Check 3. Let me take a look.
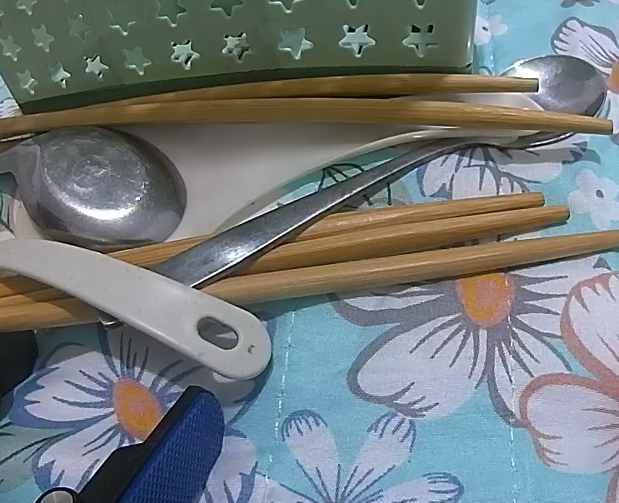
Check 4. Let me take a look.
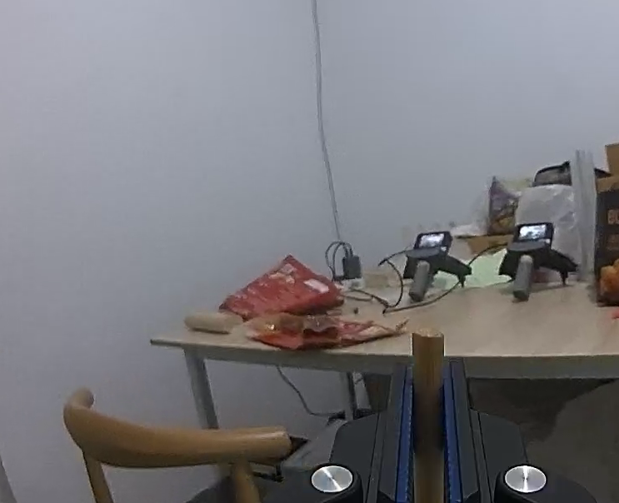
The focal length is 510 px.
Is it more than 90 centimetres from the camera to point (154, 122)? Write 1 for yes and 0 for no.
1
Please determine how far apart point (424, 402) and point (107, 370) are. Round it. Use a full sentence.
In the real scene, point (424, 402) and point (107, 370) are separated by 156 centimetres, point to point.
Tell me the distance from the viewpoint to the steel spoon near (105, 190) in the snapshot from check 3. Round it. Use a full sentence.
Judging by eye, the steel spoon near (105, 190) in the snapshot from check 3 is 15 centimetres from the camera.
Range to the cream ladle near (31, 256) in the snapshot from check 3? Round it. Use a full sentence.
The camera depth at the cream ladle near (31, 256) in the snapshot from check 3 is 12 centimetres.
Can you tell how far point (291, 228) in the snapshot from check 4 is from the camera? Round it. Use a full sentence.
The depth of point (291, 228) in the snapshot from check 4 is 221 centimetres.
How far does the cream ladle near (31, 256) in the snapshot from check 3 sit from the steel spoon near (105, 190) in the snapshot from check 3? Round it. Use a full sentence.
The vector from the steel spoon near (105, 190) in the snapshot from check 3 to the cream ladle near (31, 256) in the snapshot from check 3 has a length of 3 centimetres.
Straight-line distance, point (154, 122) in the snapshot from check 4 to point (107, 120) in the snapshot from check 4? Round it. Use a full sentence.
The 3D distance between point (154, 122) in the snapshot from check 4 and point (107, 120) in the snapshot from check 4 comes to 20 centimetres.
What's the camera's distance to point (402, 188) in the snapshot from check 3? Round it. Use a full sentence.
The camera sees point (402, 188) in the snapshot from check 3 at a depth of 13 centimetres.
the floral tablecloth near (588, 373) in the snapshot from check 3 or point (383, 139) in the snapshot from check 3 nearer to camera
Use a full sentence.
Weighing the floral tablecloth near (588, 373) in the snapshot from check 3 against point (383, 139) in the snapshot from check 3 for camera distance, the nearer is the floral tablecloth near (588, 373) in the snapshot from check 3.
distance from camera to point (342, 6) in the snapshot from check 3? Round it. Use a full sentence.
The z-distance from the camera to point (342, 6) in the snapshot from check 3 is 13 centimetres.
